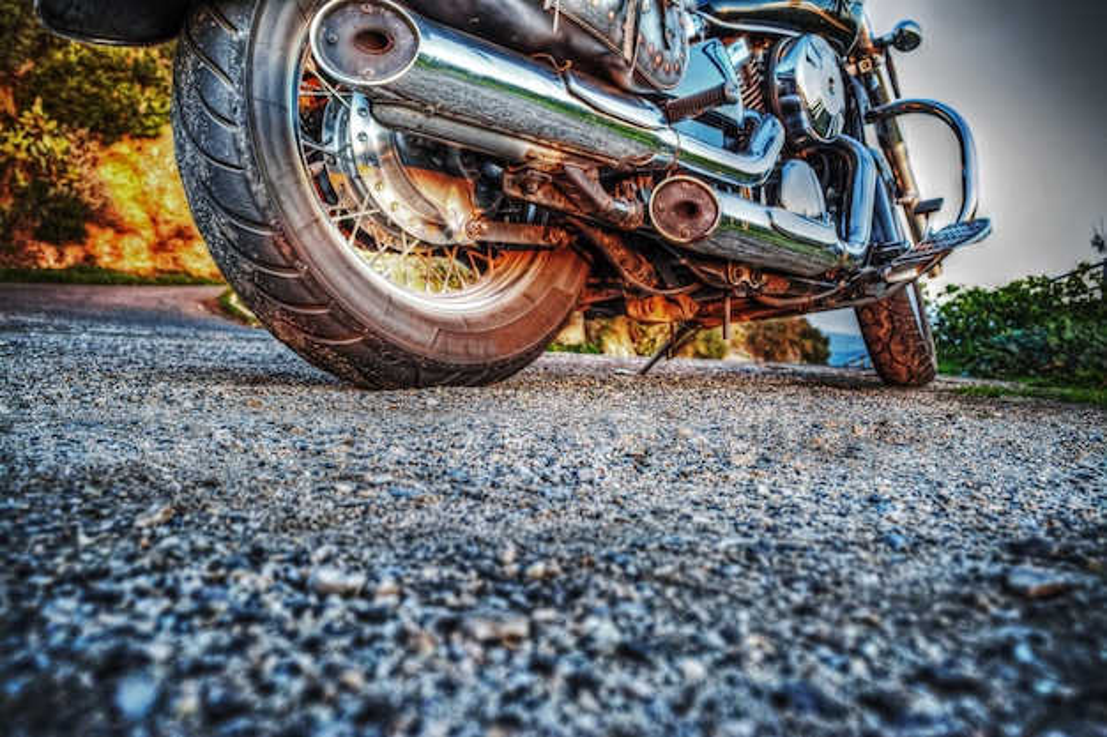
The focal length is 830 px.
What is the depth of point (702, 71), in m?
1.269
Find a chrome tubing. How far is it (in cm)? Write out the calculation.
Location: (961, 138)
Opposite edges: (904, 99), (978, 205)
Size in the image = sqrt((978 - 904)^2 + (205 - 99)^2) = 129 px
Physical size ≈ 24.3 cm
Distance = focal length * physical size / size in the image = 830 * 24.3 / 129 = 156.3 cm
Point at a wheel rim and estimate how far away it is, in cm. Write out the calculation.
Location: (398, 207)
Opposite edges: (296, 76), (497, 303)
Size in the image = sqrt((497 - 296)^2 + (303 - 76)^2) = 303 px
Physical size ≈ 41.4 cm
Distance = focal length * physical size / size in the image = 830 * 41.4 / 303 = 113.4 cm
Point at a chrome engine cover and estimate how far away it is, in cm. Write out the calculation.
Location: (810, 91)
Opposite edges: (801, 36), (817, 144)
Size in the image = sqrt((817 - 801)^2 + (144 - 36)^2) = 109 px
Physical size ≈ 19.0 cm
Distance = focal length * physical size / size in the image = 830 * 19.0 / 109 = 144.7 cm
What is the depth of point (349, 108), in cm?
108.5
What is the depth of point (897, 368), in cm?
184.6
